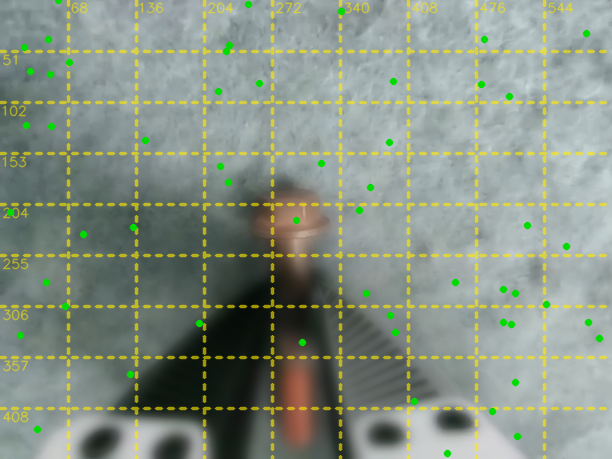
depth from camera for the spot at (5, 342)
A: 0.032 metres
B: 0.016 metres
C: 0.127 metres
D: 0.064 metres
C
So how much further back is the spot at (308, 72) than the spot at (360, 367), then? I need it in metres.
0.020 metres.
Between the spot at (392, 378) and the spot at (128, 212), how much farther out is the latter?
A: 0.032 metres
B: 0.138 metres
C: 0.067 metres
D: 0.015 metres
A
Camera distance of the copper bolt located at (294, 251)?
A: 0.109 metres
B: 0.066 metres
A
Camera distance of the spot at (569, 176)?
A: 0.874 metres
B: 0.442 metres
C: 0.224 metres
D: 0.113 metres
D
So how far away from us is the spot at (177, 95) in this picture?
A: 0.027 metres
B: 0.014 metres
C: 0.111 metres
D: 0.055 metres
C
